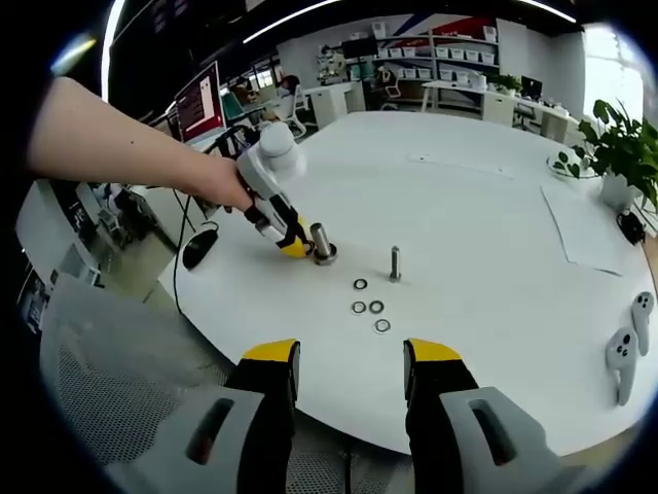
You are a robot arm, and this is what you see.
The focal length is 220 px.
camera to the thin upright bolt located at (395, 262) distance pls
Somewhere near 26.5 cm.
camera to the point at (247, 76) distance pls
Somewhere near 365.8 cm.
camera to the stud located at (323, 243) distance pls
Somewhere near 30.9 cm.
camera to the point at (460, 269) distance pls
Somewhere near 28.0 cm.
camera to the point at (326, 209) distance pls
Somewhere near 43.5 cm.
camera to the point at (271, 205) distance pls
Somewhere near 27.8 cm.
